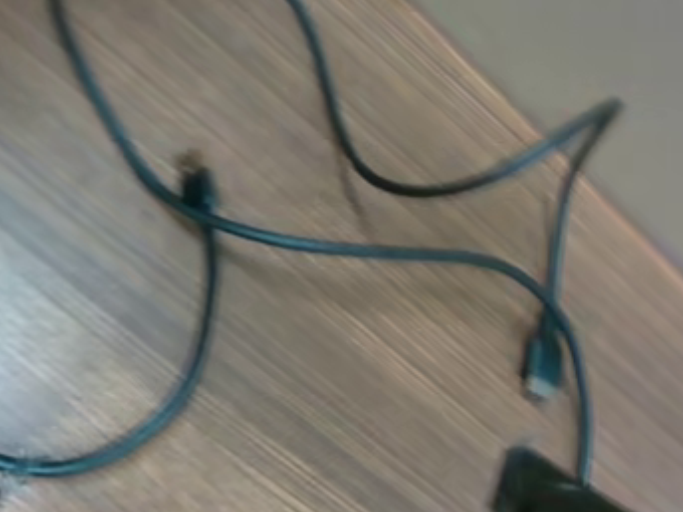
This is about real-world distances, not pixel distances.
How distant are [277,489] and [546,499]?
0.21 metres

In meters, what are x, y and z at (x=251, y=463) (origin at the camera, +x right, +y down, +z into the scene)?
(-0.039, 0.089, 0.275)

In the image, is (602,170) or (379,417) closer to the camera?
(379,417)

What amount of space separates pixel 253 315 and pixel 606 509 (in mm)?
229

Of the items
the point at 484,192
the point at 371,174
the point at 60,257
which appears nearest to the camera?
the point at 60,257

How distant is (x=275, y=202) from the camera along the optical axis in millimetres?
319

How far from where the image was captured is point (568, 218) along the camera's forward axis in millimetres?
417

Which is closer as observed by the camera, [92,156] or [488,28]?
[92,156]

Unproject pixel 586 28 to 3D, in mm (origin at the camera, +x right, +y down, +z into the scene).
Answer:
(130, -123, 365)

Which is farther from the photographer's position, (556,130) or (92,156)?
(556,130)

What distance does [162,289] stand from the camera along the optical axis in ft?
0.91

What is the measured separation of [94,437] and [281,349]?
91 millimetres

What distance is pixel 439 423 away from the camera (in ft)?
1.07

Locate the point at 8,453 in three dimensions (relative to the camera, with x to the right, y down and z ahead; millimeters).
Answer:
(-125, 75, 229)

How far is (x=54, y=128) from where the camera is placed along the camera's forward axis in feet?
0.90

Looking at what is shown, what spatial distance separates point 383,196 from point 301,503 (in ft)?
0.53

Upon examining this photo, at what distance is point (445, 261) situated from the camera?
0.36 metres

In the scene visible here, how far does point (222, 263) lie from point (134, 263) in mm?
41

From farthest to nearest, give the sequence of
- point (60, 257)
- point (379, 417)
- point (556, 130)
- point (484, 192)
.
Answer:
point (556, 130) > point (484, 192) > point (379, 417) > point (60, 257)

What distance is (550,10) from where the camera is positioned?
367 millimetres

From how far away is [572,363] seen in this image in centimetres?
38.3

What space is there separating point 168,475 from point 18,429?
0.203ft

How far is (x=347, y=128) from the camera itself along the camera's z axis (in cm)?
35.4
